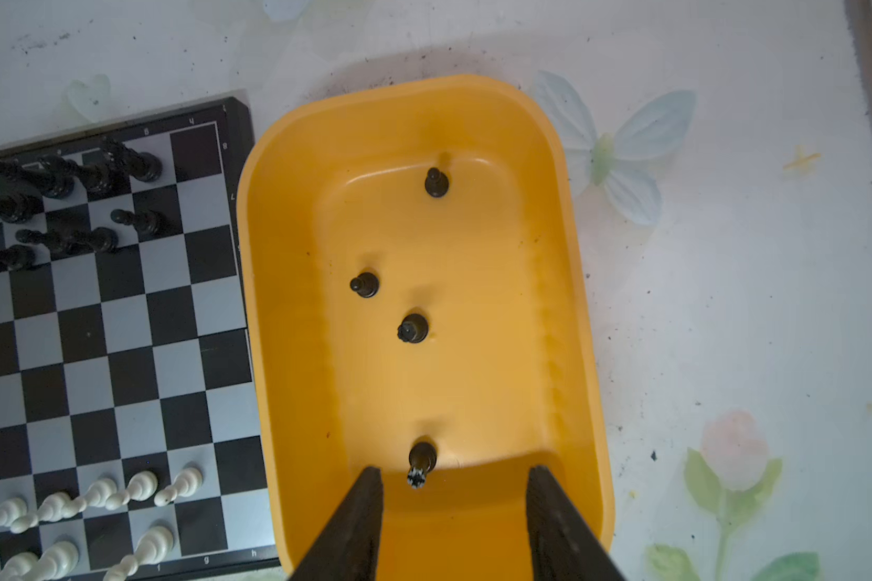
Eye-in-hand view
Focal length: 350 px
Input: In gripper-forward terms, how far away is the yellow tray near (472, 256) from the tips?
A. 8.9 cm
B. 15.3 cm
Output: B. 15.3 cm
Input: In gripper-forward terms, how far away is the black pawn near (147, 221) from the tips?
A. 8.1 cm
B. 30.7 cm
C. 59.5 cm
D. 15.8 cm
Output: D. 15.8 cm
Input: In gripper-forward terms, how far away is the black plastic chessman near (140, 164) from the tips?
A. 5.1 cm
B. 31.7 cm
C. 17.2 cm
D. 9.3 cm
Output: C. 17.2 cm
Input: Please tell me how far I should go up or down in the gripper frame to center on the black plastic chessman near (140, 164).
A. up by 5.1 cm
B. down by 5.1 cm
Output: A. up by 5.1 cm
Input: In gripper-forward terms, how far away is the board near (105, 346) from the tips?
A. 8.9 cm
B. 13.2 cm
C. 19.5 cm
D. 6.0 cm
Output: B. 13.2 cm
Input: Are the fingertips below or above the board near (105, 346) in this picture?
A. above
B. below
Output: B. below
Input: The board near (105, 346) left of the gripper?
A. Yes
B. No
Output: A. Yes
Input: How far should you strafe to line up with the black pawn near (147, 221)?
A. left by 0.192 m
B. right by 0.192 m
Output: A. left by 0.192 m
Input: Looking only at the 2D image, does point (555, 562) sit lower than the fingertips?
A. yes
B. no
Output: A. yes
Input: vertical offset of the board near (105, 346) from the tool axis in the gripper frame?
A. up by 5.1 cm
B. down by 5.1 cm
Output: B. down by 5.1 cm
